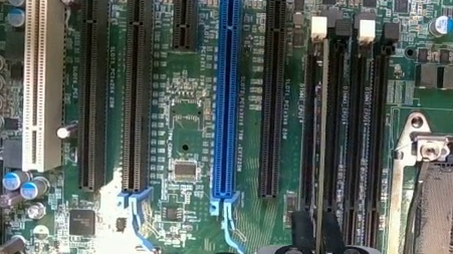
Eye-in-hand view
which way should the square chip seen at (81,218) move sideways to be horizontally centered in the image? one word please. Answer in JSON.
Answer: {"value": "right"}
Does the square chip measure more than 0.03 m in width? Answer in JSON.
Answer: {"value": false}
